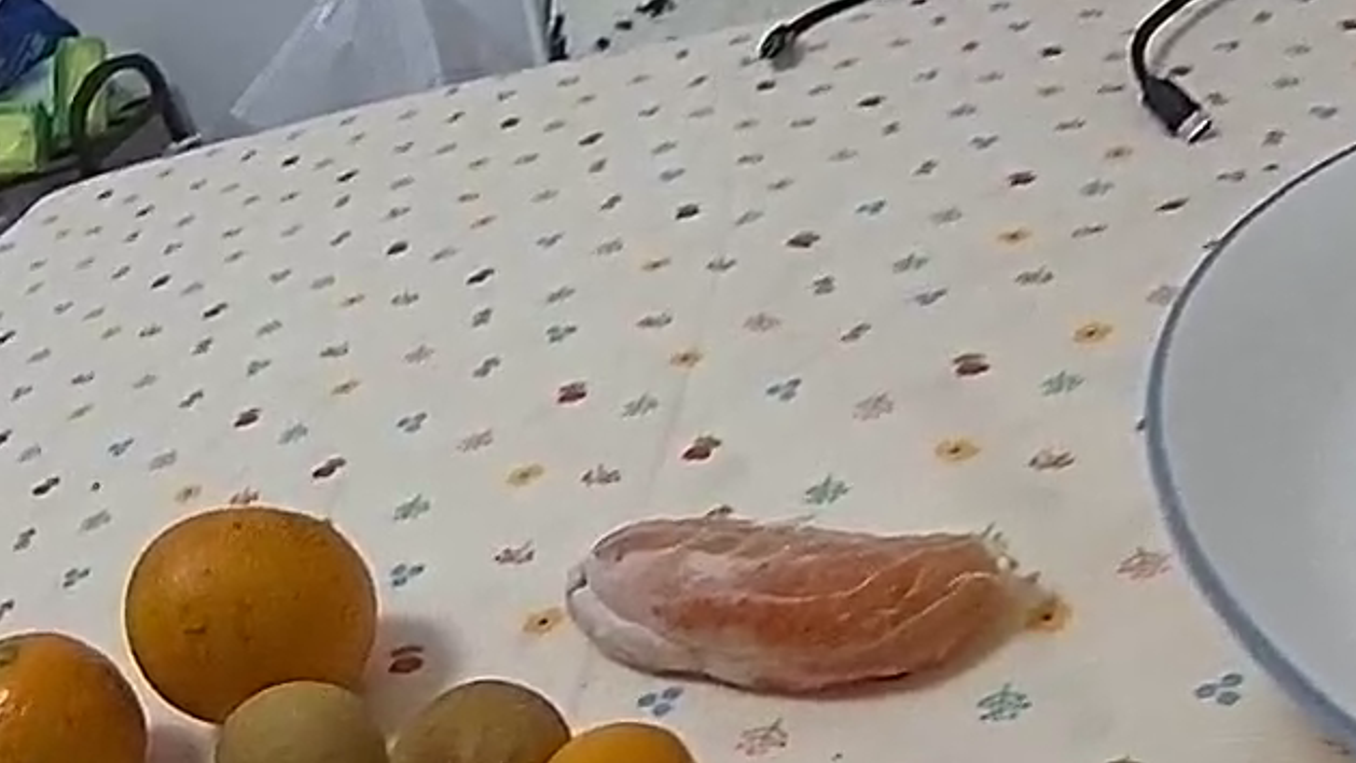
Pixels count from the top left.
Q1. If you flipped this picture across its horizontal axis, on which side of the dull yellow-brown round fruit at (x=300, y=757) would the small orange fruit at (x=37, y=738) be: right or left?
A1. left

Q2. Taking image rows numbered from the bottom, is the row of the dull yellow-brown round fruit at (x=300, y=757) minus the row of the peeled pomelo segment at (x=731, y=600) negative or positive?
A2. negative

Q3. Viewed from the camera, which direction does the small orange fruit at (x=37, y=738) move if it trades places with the dull yellow-brown round fruit at (x=300, y=757): right or left?
A3. right

